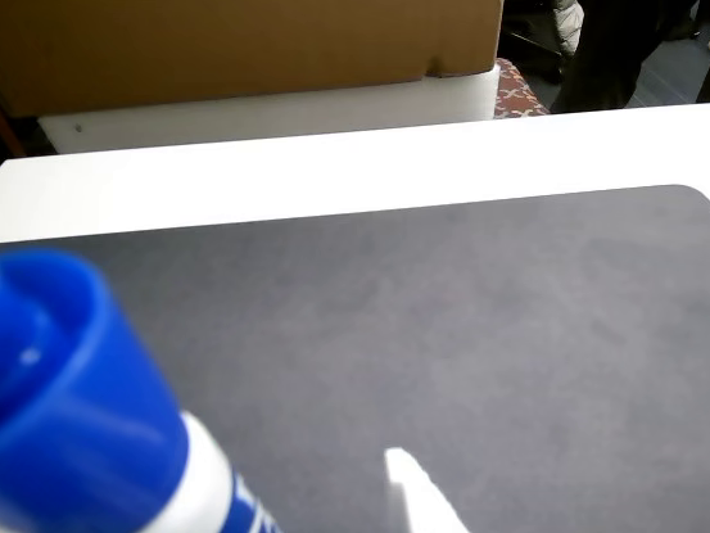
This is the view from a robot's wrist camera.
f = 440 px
more remote of the mat at <462, 333> and the point at <353, 75>	point at <353, 75>
distance between the point at <631, 471> and the point at <628, 120> (centimetres)	20
far object the point at <631, 471> vs the point at <217, 325>	point at <217, 325>
closer one (the point at <243, 135>, the point at <628, 120>)	point at <628, 120>
the point at <118, 167> camera depth (centimetres)	25
distance from camera to the point at <497, 343> (centimetres)	16
line length the point at <243, 135> to the mat at <462, 333> (centimetres)	29
